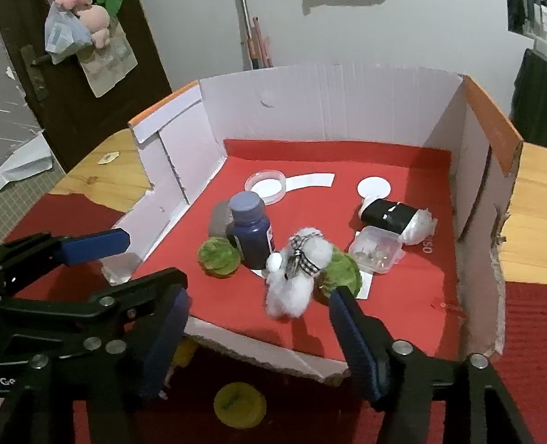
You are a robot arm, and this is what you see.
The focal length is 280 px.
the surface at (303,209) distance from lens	0.256 m
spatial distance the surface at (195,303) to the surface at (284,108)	0.207 m
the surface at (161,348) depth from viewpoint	0.079 m
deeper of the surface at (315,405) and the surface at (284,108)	the surface at (284,108)
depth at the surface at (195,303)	0.198 m
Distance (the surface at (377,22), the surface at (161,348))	1.246 m
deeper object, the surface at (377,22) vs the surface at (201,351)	the surface at (377,22)
